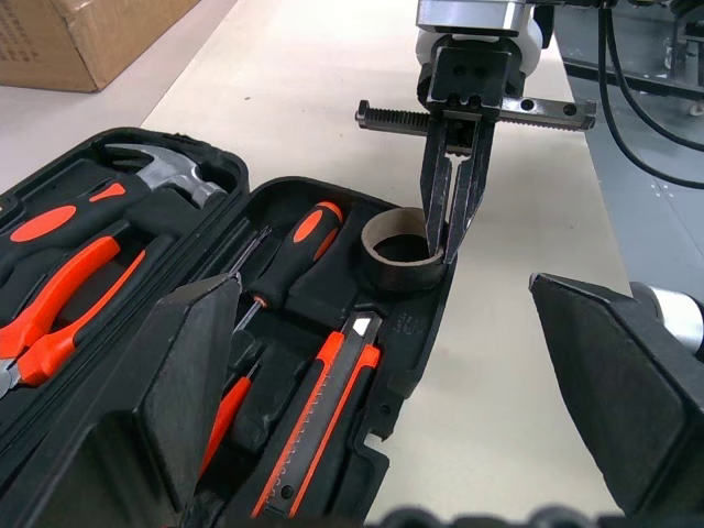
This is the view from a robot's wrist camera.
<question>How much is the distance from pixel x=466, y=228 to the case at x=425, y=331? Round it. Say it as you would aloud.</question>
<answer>six centimetres</answer>
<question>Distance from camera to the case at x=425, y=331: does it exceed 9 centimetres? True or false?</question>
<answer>true</answer>
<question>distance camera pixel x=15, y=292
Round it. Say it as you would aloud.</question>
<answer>twenty-three centimetres</answer>
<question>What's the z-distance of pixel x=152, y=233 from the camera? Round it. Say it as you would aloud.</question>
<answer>twenty-six centimetres</answer>
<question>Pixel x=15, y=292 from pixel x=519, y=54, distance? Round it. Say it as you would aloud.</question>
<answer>twenty-nine centimetres</answer>
